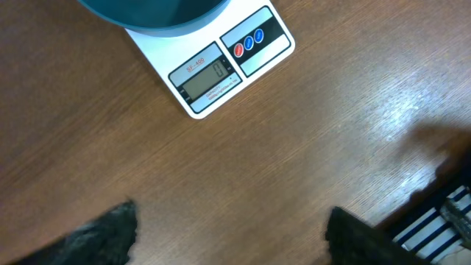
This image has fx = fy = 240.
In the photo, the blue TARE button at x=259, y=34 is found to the right of the gripper.
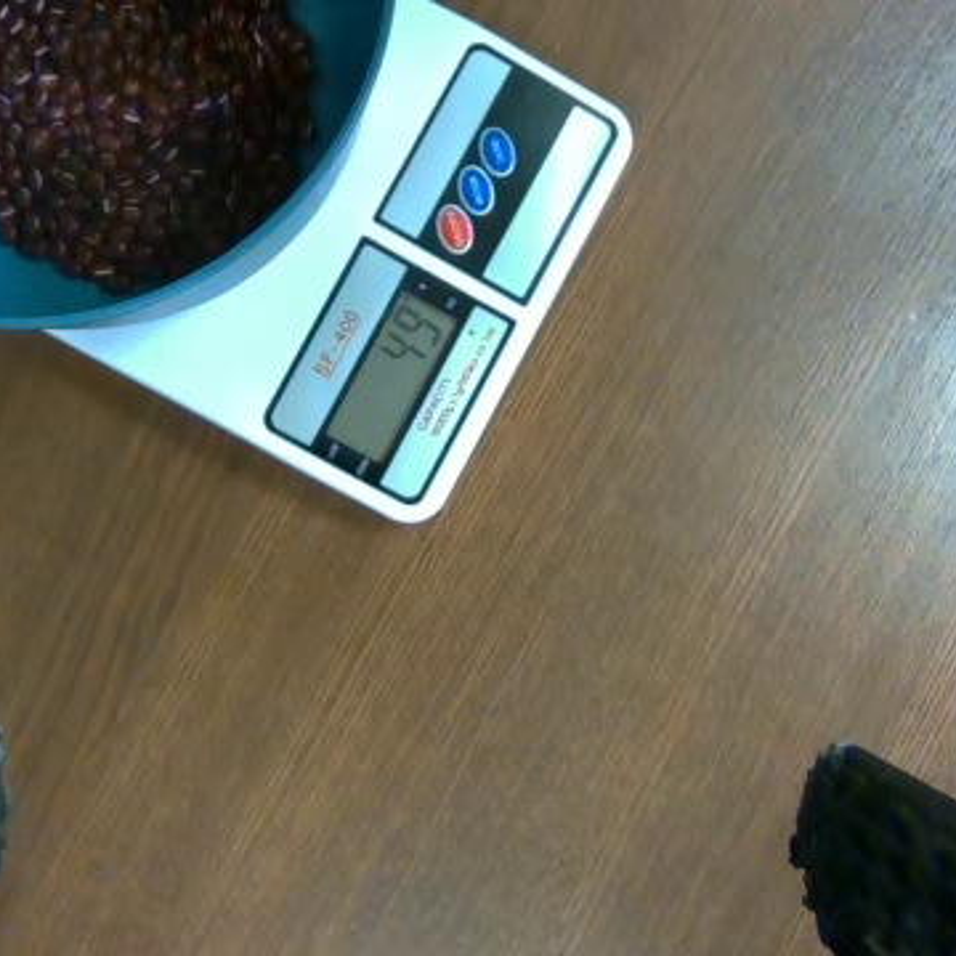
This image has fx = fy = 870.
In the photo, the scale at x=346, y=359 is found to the left of the gripper.
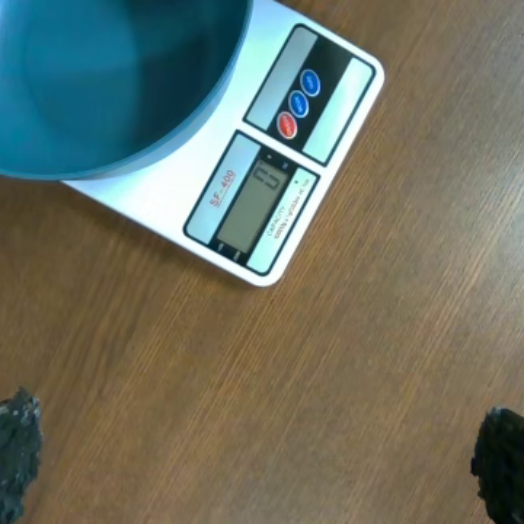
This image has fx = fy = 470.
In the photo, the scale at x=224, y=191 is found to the left of the gripper.
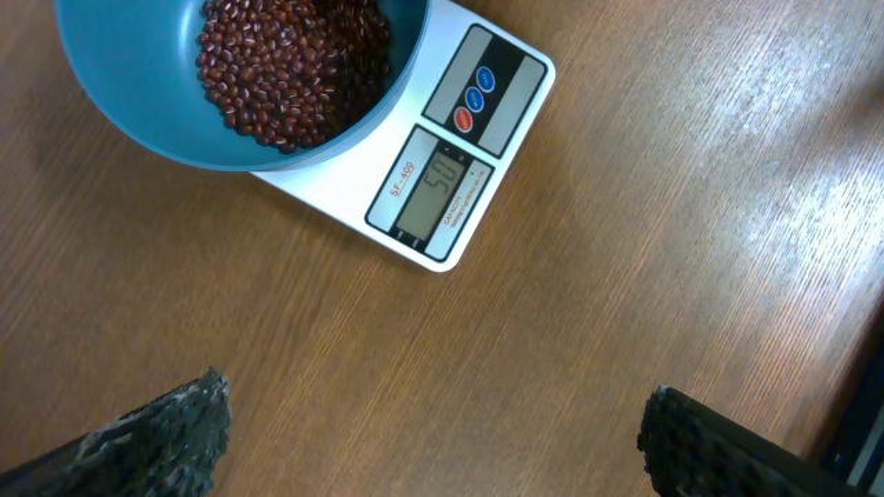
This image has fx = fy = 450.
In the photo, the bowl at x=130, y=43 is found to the left of the gripper.
